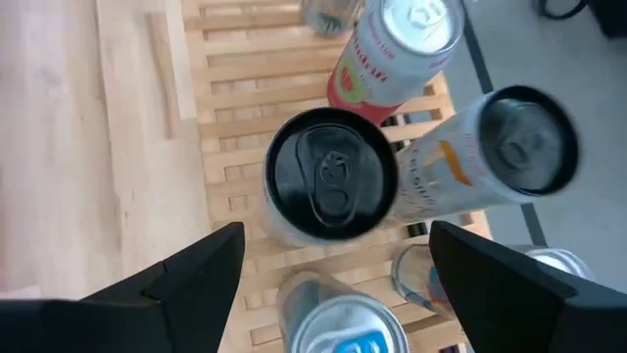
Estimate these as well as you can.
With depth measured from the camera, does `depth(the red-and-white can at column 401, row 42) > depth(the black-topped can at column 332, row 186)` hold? Yes.
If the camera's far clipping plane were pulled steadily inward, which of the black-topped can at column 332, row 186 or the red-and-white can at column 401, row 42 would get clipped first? The red-and-white can.
